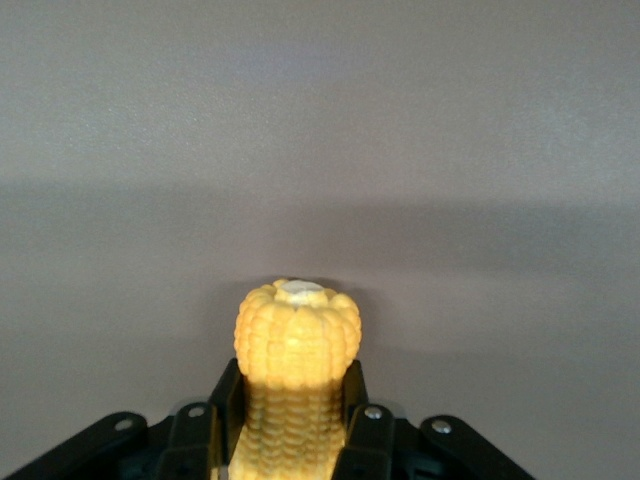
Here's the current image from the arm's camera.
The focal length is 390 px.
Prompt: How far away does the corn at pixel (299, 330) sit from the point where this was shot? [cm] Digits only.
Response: 13.6

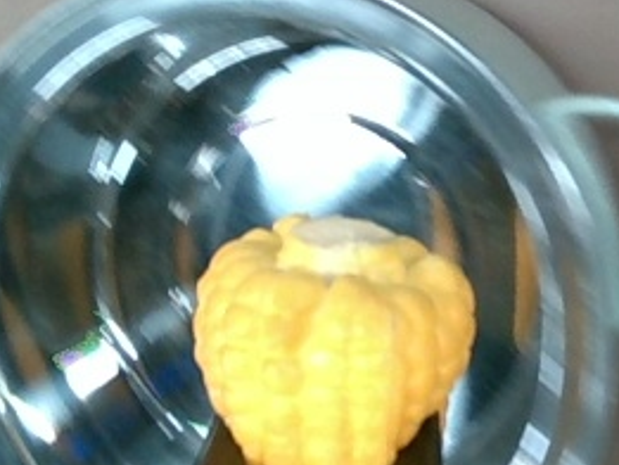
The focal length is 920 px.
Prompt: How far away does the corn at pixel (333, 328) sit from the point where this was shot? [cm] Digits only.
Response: 14.1

